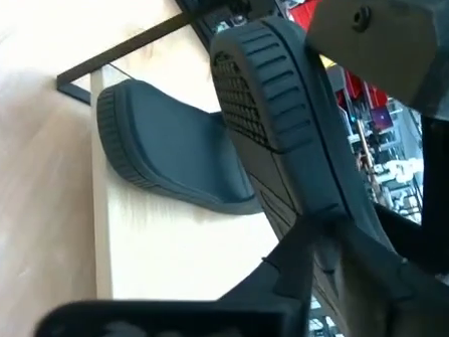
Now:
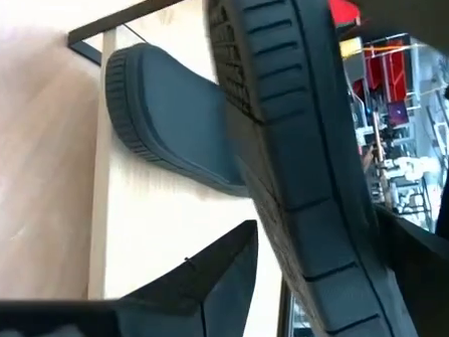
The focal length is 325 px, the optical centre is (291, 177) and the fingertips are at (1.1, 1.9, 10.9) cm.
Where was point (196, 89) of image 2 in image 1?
[184, 116]
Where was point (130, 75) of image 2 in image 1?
[119, 110]
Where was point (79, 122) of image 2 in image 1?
[74, 160]
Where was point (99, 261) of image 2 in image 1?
[106, 289]
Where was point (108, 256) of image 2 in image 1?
[115, 283]
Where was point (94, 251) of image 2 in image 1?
[100, 282]
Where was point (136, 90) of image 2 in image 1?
[127, 123]
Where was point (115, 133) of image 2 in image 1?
[110, 166]
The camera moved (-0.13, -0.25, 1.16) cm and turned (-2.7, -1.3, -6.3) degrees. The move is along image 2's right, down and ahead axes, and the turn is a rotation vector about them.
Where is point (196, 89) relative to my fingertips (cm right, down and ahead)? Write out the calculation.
Same point in image 1: (184, 116)
Lens distortion: small
Without the rotation = (184, 116) rotated by (2.7, 1.3, 6.3) degrees = (199, 89)
Parallax in x = 199 − 196 = 3 px, too small to triangulate
Estimated depth ≈ 24.5 cm
Right of the camera = (x − centre x) × depth / focal length = (196 − 291) × 24.5 / 325 = -7.2 cm
Down from the camera = (y − centre y) × depth / focal length = (89 − 177) × 24.5 / 325 = -6.6 cm
Offset = (right, down, depth) − fingertips = (-7.2, -6.6, 24.5) − (1.1, 1.9, 10.9) = (-8.3, -8.5, 13.6) cm
Between the fingers? no
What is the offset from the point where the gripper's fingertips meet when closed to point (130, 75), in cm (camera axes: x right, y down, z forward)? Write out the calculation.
Same point in image 1: (119, 110)
Lens distortion: small
Without the rotation = (119, 110) rotated by (2.7, 1.3, 6.3) degrees = (135, 77)
Parallax in x = 135 − 130 = 5 px, too small to triangulate
Estimated depth ≈ 18.7 cm
Right of the camera = (x − centre x) × depth / focal length = (130 − 291) × 18.7 / 325 = -9.3 cm
Down from the camera = (y − centre y) × depth / focal length = (75 − 177) × 18.7 / 325 = -5.9 cm
Offset = (right, down, depth) − fingertips = (-9.3, -5.9, 18.7) − (1.1, 1.9, 10.9) = (-10.4, -7.8, 7.8) cm
Between the fingers? no
